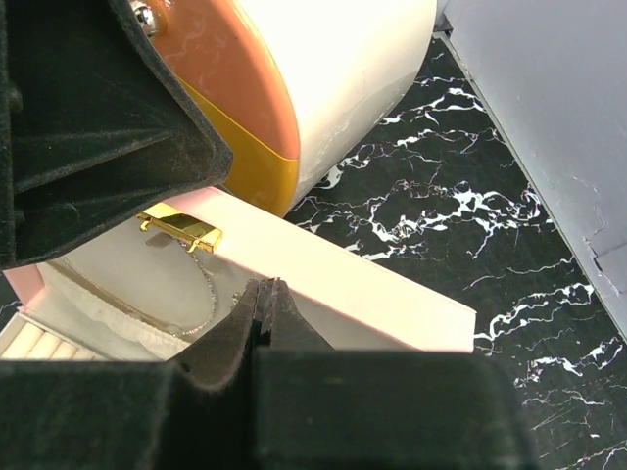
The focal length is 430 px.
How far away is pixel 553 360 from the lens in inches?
16.80

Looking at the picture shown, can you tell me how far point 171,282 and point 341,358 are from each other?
0.19 m

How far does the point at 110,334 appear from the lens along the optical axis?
262 mm

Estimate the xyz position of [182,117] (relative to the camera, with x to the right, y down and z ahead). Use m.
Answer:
(-0.037, -0.033, 0.117)

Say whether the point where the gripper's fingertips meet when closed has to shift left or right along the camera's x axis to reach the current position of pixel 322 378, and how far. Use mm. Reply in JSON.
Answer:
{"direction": "right", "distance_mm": 17}

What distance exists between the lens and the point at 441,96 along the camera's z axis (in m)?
0.55

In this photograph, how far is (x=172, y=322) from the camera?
24.3 centimetres

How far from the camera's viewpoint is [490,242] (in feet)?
1.55

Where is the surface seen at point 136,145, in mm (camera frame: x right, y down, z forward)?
(-46, -23, 109)

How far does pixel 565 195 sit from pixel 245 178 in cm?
39.6

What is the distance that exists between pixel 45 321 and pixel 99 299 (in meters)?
0.07

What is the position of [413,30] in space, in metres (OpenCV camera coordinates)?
(0.070, -0.144, 0.304)

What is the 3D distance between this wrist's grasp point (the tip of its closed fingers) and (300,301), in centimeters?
1.3

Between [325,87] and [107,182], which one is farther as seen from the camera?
[325,87]

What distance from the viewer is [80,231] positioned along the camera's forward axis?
110 millimetres

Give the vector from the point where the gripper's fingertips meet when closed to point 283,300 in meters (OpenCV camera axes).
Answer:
(0.008, -0.001, -0.030)

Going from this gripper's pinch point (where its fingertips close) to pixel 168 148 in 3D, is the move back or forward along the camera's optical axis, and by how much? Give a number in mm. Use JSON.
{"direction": "back", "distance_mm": 26}

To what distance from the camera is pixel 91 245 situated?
21.0 centimetres

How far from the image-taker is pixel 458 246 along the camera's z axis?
46.1cm

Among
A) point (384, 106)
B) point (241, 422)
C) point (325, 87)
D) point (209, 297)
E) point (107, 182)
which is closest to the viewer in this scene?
point (241, 422)

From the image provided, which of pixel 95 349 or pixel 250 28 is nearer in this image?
pixel 250 28

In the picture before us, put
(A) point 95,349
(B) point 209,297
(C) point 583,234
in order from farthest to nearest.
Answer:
(C) point 583,234 > (A) point 95,349 > (B) point 209,297

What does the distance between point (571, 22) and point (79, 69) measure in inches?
20.48

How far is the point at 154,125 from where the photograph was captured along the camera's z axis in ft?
0.37

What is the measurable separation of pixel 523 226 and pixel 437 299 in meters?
0.38

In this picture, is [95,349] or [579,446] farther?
[579,446]

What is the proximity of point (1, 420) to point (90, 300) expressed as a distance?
24.5 centimetres
